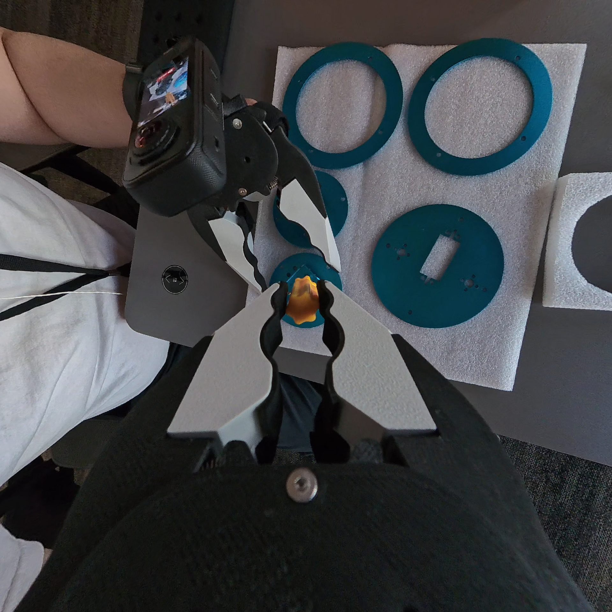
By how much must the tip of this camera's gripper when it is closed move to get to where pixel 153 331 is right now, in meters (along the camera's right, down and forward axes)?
(-0.190, 0.046, 0.170)

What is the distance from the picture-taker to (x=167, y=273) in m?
0.314

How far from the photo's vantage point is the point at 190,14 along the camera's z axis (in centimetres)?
26.9

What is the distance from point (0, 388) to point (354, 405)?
346mm

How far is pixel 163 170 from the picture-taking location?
0.108 meters

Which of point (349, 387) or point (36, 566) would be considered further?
point (36, 566)

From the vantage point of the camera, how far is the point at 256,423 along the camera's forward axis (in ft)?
0.228

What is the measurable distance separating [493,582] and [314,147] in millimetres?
313

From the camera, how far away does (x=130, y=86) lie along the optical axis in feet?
0.691

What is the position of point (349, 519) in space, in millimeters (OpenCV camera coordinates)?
(8, 38, 45)

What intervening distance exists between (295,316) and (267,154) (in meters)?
0.121

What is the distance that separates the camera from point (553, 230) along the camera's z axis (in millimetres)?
231

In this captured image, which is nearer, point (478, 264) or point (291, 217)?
point (291, 217)

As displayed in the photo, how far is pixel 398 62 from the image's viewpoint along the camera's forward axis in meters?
0.251

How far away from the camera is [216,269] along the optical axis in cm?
30.1

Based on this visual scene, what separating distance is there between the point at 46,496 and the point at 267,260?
958 millimetres

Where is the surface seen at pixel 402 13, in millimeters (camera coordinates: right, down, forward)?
(94, -285, 250)

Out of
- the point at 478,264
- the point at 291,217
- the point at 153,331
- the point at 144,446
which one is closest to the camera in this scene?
the point at 144,446

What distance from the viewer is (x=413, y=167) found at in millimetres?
254

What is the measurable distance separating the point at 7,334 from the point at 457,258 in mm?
440

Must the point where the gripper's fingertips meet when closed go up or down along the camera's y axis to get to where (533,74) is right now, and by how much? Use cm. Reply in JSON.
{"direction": "up", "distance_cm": 19.4}

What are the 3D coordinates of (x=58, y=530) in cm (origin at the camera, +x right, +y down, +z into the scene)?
(-62.7, 56.9, 65.1)

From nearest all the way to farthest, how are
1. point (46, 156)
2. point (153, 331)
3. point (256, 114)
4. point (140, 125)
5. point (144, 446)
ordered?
point (144, 446) < point (140, 125) < point (256, 114) < point (153, 331) < point (46, 156)

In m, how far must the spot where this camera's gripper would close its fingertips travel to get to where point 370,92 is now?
0.236

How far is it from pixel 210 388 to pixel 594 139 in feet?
1.197

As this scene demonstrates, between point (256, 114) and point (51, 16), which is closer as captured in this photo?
point (256, 114)

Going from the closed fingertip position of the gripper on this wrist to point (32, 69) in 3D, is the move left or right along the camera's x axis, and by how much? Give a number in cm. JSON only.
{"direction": "left", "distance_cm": 28.2}
